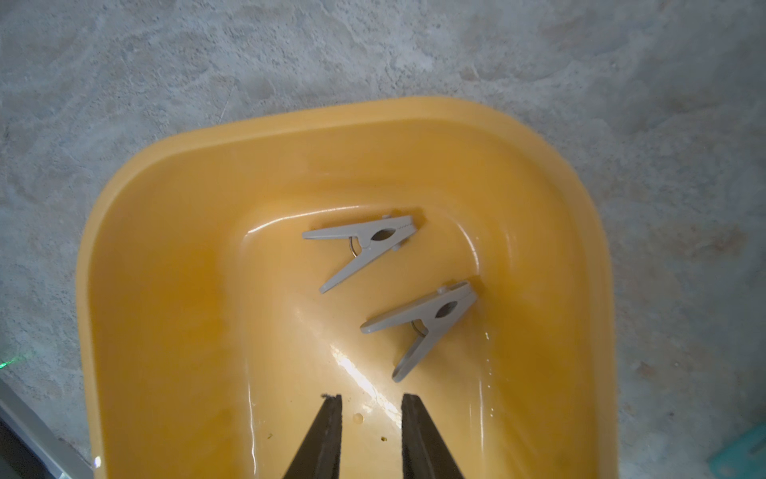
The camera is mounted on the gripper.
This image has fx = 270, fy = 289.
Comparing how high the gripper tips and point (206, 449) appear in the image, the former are higher.
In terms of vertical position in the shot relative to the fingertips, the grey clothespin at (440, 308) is further up.
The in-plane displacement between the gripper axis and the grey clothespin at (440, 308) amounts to 3.1cm right and 0.9cm up.
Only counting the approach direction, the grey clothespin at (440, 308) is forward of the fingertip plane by 4.0cm.
